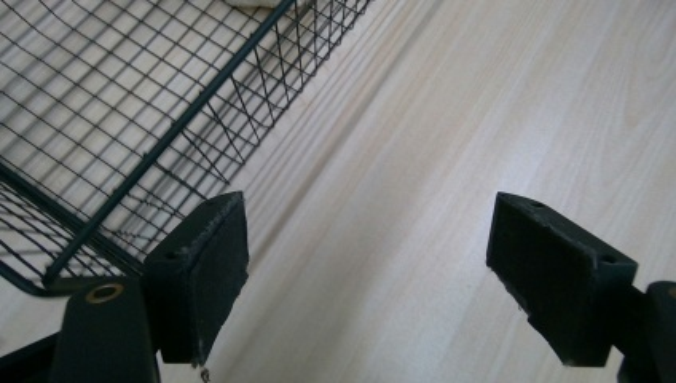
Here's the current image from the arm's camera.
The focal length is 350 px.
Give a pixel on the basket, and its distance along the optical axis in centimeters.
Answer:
x=158, y=120, 19 centimeters
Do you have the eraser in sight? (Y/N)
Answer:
N.
